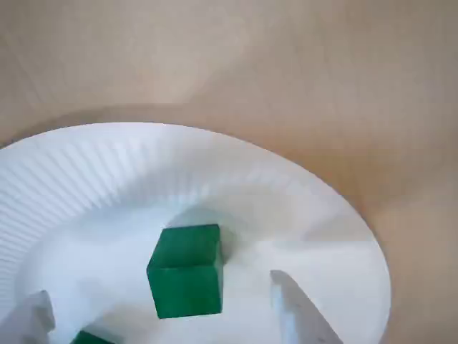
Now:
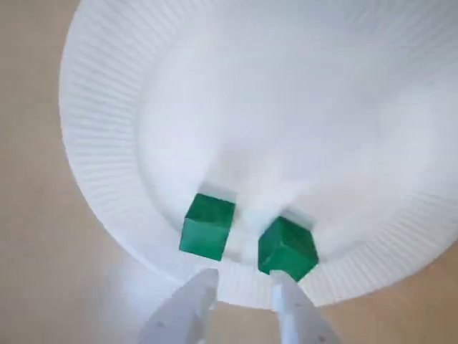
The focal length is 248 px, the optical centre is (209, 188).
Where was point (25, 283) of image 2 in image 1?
out of view
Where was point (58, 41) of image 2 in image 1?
out of view
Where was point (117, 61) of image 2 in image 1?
[41, 205]
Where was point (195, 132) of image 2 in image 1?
[110, 282]
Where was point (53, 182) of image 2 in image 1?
out of view
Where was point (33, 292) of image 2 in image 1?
out of view
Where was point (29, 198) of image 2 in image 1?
out of view
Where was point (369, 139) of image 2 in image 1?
[265, 329]
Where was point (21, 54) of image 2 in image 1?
out of view
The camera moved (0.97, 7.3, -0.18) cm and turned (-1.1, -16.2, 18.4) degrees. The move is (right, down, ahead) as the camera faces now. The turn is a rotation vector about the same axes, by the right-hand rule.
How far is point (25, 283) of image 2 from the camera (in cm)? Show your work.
Same point in image 1: out of view, so can't triangulate
Depth by eye ~ 18.2 cm
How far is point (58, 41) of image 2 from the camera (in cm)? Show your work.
Same point in image 1: out of view, so can't triangulate
Depth by eye ~ 10.8 cm
